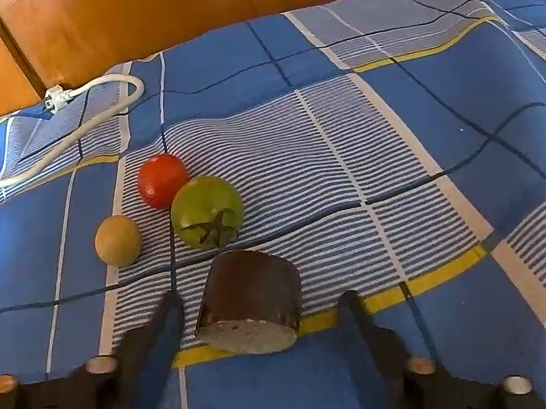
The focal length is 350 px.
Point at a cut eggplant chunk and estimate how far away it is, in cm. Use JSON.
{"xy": [253, 290], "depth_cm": 10.7}
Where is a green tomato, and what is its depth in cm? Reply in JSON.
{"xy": [209, 211], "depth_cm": 14.5}
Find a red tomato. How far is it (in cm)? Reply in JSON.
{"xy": [161, 175], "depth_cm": 17.9}
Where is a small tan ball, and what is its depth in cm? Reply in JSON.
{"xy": [117, 242], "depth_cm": 16.2}
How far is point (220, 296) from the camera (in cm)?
10.8
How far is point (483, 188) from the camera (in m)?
0.134
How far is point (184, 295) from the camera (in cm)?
14.9
